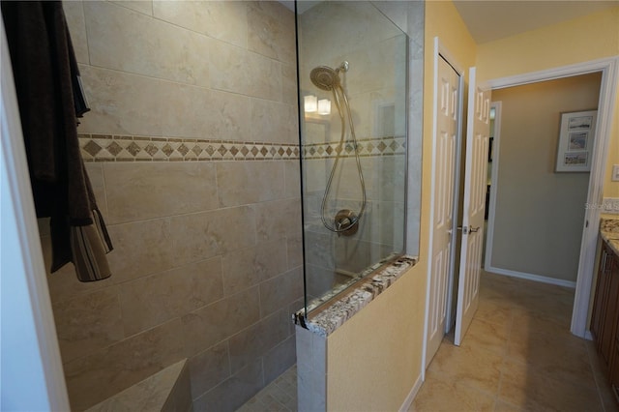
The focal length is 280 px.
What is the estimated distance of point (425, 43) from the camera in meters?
1.46

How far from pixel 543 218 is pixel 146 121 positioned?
12.8ft

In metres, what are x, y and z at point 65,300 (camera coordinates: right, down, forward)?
(-0.98, 0.38, 1.10)

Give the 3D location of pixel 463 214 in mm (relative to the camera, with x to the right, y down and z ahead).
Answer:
(1143, 61, 2045)

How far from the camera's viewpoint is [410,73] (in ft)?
4.91

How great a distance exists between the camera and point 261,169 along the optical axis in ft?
5.93

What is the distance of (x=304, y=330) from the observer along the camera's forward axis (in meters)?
0.92

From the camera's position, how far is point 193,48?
1.43 meters

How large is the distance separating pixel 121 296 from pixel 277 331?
1.11 m

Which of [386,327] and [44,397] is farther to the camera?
[386,327]

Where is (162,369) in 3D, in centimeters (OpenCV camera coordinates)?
(-75, 83, 140)

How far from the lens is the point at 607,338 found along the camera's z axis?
5.59ft

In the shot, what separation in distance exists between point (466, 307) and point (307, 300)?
1.89 m

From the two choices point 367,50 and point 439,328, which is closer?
point 367,50

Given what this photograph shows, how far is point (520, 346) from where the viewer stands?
215cm

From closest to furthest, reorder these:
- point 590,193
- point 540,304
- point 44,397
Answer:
point 44,397, point 590,193, point 540,304

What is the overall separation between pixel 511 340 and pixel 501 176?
1963mm

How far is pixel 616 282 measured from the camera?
1662mm

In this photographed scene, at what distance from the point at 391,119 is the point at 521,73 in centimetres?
151

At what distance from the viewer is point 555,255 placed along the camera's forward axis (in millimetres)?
3111

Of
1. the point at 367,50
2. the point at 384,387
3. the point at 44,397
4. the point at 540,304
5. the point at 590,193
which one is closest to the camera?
the point at 44,397

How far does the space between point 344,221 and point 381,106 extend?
2.51ft
